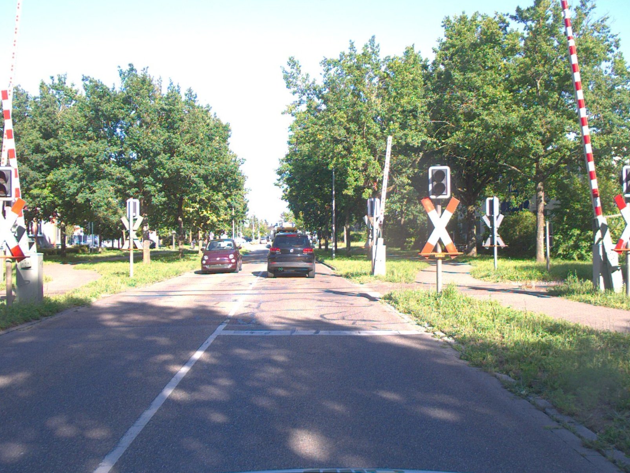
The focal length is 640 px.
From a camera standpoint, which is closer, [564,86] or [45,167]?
[564,86]

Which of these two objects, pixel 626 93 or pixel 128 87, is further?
pixel 128 87

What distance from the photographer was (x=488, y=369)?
731 cm

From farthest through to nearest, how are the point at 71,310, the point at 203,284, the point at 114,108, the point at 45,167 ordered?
the point at 45,167 → the point at 114,108 → the point at 203,284 → the point at 71,310

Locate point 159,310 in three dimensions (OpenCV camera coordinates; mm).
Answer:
(-3329, 1510, 13681)

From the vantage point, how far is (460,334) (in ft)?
31.3

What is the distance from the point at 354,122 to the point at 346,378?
26369 mm

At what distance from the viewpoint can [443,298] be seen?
1263 centimetres

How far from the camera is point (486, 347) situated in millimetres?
8040

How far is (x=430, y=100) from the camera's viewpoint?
3339 cm

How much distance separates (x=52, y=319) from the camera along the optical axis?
12.4 meters

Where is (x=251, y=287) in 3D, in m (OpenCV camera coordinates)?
(-1.93, 1.48, 19.21)

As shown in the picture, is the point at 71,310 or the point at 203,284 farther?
the point at 203,284

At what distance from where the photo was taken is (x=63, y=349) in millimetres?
9023

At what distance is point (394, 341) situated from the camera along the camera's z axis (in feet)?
29.8

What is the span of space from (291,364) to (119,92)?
28.2m

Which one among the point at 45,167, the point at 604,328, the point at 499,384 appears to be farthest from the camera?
the point at 45,167

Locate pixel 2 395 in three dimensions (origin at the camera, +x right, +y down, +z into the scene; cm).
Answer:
(-311, 151, 638)

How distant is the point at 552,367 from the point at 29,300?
10.6 meters

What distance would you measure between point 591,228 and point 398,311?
2514 centimetres

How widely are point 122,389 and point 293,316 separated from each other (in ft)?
19.4

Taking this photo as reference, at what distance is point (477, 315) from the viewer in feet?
34.5

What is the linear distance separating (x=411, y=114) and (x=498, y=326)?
2858 centimetres
